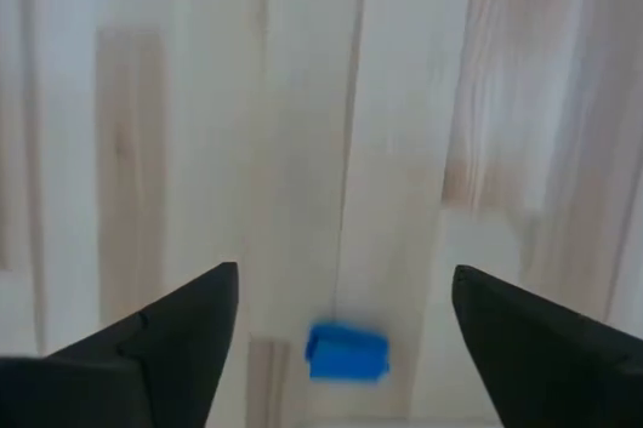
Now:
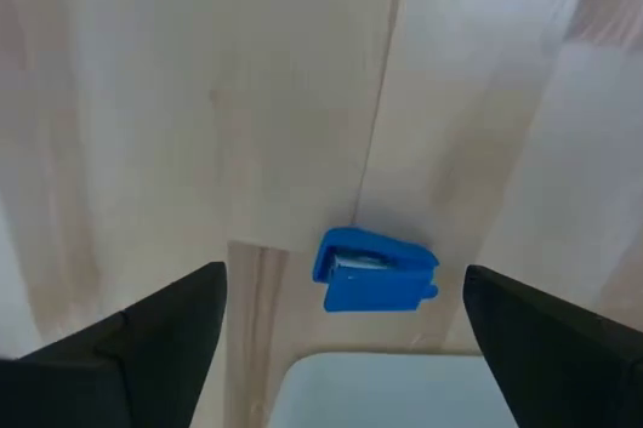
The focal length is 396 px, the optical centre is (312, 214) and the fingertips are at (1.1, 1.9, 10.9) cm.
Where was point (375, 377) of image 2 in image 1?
out of view
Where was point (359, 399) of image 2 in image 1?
out of view
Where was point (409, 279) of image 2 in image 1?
[370, 352]
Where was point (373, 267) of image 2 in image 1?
[343, 342]
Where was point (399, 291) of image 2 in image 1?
[364, 363]
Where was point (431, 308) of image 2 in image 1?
[392, 384]
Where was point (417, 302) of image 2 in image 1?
[379, 374]
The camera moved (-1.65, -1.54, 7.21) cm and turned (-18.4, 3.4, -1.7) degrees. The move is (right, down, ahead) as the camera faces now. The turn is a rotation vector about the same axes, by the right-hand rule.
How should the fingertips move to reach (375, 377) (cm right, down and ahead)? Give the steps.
Same point in image 1: out of view, so can't triangulate
Depth ≈ 14.8 cm
Right of the camera = (x - centre x) · depth / focal length = (375 - 312) · 14.8 / 396 = 2.4 cm
Down from the camera = (y - centre y) · depth / focal length = (377 - 214) · 14.8 / 396 = 6.1 cm
Offset = (right, down, depth) - fingertips = (2.4, 6.1, 14.8) - (1.1, 1.9, 10.9) = (1.3, 4.2, 3.9) cm
Between the fingers? no
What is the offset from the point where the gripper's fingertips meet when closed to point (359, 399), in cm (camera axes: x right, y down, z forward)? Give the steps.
Same point in image 1: out of view, so can't triangulate
Depth ≈ 14.2 cm
Right of the camera = (x - centre x) · depth / focal length = (359 - 312) · 14.2 / 396 = 1.7 cm
Down from the camera = (y - centre y) · depth / focal length = (399 - 214) · 14.2 / 396 = 6.6 cm
Offset = (right, down, depth) - fingertips = (1.7, 6.6, 14.2) - (1.1, 1.9, 10.9) = (0.6, 4.7, 3.3) cm
Between the fingers? no
